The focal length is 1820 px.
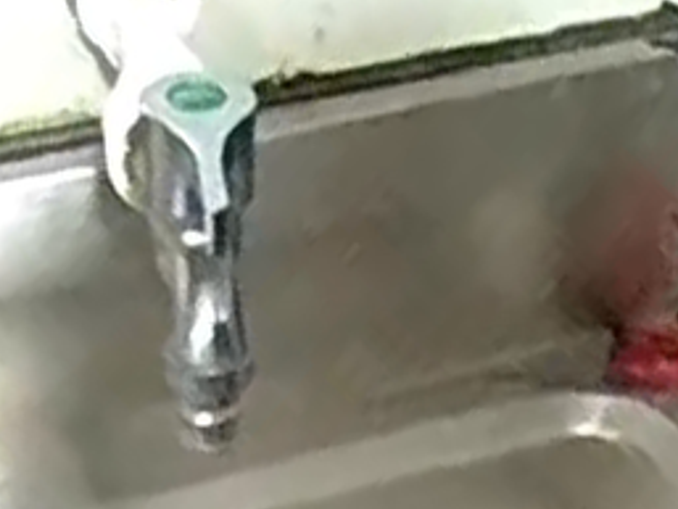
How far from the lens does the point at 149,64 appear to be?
0.558m

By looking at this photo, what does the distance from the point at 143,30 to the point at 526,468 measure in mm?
256

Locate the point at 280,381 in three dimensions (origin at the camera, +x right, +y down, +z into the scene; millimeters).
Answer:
(-22, 48, 692)

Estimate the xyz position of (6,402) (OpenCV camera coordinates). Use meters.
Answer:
(-0.124, 0.055, 0.677)

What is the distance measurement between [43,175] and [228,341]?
0.642 ft

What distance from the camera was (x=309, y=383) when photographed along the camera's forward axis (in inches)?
27.32

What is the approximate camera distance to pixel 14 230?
2.140ft

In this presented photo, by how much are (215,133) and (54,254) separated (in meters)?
0.228

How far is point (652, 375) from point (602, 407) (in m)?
0.037

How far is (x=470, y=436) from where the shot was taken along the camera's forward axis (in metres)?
0.685

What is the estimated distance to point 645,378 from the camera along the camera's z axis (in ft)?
2.459

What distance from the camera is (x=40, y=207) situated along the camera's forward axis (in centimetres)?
64.9

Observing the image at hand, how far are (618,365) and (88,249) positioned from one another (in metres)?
0.236

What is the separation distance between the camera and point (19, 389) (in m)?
0.677

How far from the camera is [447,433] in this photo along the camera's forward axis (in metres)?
0.683

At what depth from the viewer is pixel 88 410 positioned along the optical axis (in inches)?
26.91

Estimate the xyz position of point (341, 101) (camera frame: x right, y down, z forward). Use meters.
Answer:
(0.001, -0.057, 0.678)
